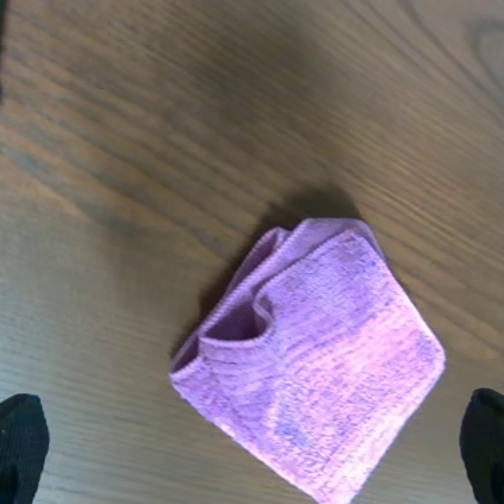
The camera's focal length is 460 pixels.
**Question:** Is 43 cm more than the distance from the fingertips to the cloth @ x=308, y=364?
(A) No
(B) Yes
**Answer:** B

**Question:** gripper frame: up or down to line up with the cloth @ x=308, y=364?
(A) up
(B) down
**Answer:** B

